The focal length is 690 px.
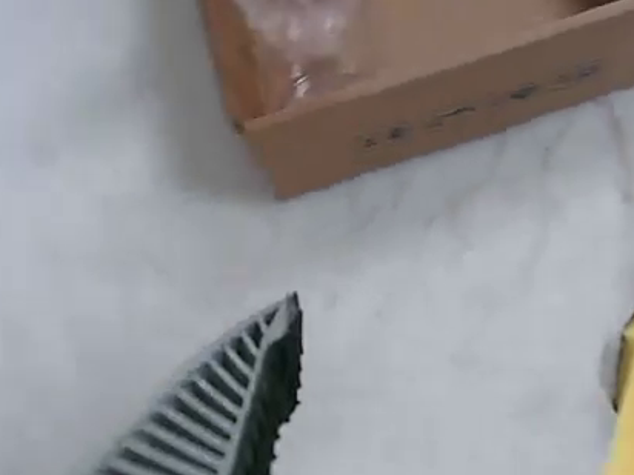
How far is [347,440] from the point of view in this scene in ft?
0.72

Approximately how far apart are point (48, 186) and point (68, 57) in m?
0.06

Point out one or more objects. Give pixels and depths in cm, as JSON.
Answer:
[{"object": "box", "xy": [500, 102], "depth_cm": 22.7}]

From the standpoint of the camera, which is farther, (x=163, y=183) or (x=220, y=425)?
(x=163, y=183)

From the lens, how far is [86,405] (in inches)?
9.28

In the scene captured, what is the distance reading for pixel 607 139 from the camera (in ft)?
0.78

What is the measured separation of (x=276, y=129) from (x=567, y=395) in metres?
0.12

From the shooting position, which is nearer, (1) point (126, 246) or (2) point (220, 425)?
(2) point (220, 425)

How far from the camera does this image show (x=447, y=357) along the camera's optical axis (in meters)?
0.22

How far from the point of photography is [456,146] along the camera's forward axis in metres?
0.25

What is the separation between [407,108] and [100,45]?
5.57 inches

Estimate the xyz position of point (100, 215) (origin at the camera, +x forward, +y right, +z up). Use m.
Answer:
(0.260, -0.079, 0.008)

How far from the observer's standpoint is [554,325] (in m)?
0.22

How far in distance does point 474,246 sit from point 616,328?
0.05m

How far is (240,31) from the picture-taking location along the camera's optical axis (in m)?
0.26

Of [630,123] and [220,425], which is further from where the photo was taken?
[630,123]

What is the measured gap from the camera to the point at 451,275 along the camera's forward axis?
0.756 feet

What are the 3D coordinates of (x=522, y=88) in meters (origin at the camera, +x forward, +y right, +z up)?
(0.222, 0.067, 0.049)
